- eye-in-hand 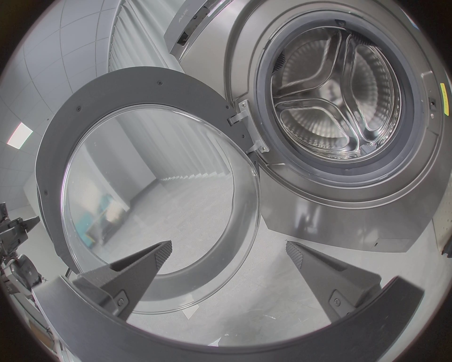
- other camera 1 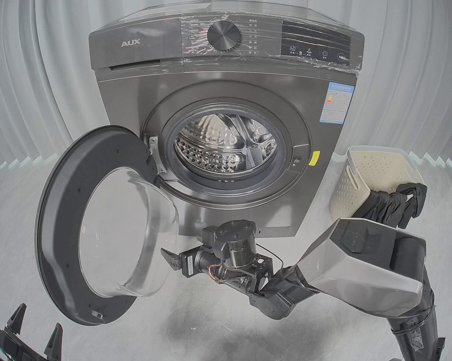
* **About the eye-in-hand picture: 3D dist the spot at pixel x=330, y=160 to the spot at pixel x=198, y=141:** 46 inches
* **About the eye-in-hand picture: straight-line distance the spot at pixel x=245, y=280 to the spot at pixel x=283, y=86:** 30 inches
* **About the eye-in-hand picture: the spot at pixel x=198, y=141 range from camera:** 48 inches
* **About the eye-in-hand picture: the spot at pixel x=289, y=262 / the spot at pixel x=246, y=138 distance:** 18 inches
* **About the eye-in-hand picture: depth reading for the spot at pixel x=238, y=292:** 14 inches
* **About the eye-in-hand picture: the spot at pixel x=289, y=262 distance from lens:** 15 inches
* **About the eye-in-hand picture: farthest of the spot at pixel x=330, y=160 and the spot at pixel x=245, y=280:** The spot at pixel x=245, y=280
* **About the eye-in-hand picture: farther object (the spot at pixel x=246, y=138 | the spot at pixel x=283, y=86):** The spot at pixel x=283, y=86
